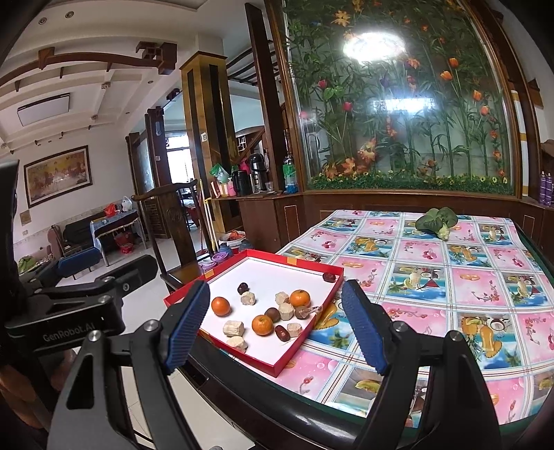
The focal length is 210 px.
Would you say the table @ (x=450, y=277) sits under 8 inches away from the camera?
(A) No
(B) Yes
(A) No
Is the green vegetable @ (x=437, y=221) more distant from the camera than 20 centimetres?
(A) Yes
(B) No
(A) Yes
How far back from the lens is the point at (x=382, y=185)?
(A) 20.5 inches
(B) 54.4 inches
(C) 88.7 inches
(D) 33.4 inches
(B) 54.4 inches
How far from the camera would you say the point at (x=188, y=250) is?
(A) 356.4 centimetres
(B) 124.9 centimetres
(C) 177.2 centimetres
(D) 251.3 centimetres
(B) 124.9 centimetres
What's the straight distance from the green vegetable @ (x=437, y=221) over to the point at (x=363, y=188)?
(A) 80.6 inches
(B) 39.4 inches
(B) 39.4 inches
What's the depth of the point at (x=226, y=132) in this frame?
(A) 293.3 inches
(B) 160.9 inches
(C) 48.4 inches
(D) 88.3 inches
(D) 88.3 inches
